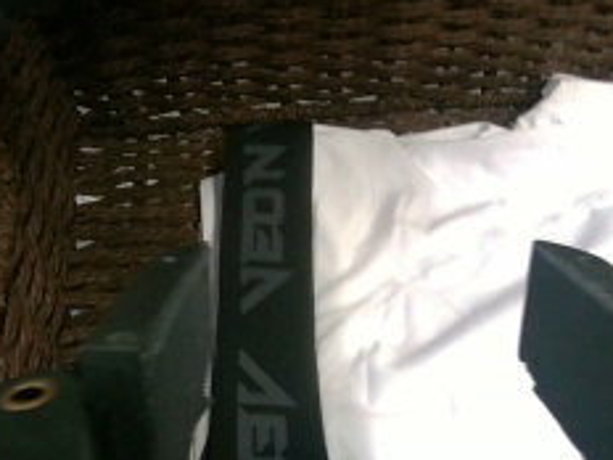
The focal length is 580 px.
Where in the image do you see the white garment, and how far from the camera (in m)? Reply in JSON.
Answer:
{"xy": [498, 331], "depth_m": 0.200}

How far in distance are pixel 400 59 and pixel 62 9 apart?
147 millimetres

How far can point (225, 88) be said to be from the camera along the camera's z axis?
27.2 cm

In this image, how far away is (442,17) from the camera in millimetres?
255

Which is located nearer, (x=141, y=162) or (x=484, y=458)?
(x=484, y=458)

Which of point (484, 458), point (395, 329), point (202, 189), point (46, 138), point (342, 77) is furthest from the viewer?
point (342, 77)

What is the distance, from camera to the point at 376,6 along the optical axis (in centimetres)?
24.7

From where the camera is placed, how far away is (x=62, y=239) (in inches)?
9.13

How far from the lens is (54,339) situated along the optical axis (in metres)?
0.208

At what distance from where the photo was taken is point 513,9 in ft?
0.839

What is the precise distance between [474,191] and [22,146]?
7.08 inches

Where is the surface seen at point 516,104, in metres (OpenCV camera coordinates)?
(0.107, -0.064, 0.291)

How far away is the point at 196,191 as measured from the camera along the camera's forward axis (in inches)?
10.26

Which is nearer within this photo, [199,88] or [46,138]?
[46,138]

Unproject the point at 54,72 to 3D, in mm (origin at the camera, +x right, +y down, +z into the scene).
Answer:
(-108, -67, 249)

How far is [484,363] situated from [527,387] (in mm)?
16

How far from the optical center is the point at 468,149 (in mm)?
260

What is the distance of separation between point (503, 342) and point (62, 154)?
0.193m
